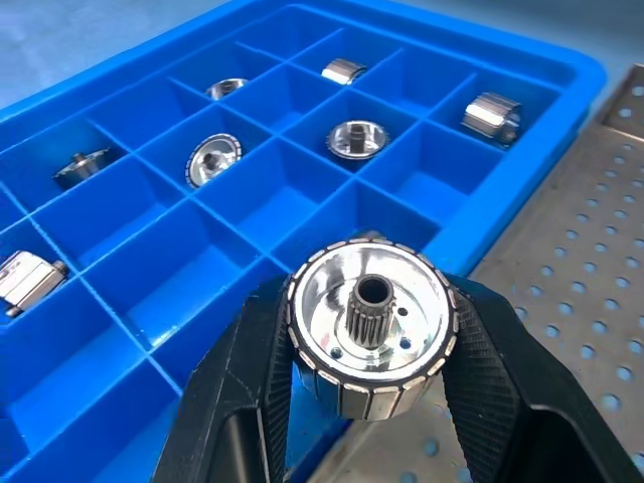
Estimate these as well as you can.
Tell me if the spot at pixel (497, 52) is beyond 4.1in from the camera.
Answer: yes
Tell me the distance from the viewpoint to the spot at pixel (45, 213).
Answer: 7.5in
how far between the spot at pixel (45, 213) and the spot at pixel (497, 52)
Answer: 10.0in
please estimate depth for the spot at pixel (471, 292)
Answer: 3.2in
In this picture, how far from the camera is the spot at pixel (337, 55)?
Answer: 11.5in
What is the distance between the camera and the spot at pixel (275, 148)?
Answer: 8.5in
